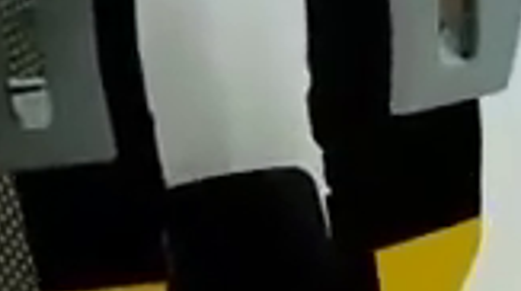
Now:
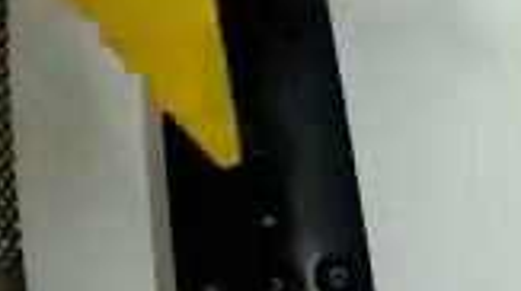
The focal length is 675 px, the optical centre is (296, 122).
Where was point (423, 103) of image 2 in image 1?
out of view
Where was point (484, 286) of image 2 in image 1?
out of view
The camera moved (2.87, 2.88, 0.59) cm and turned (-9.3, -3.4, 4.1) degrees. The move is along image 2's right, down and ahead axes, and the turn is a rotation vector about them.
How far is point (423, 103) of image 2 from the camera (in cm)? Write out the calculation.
Same point in image 1: out of view, so can't triangulate
Estimated depth ≈ 14.5 cm
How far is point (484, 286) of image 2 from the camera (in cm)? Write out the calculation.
Same point in image 1: out of view, so can't triangulate
Estimated depth ≈ 13.2 cm
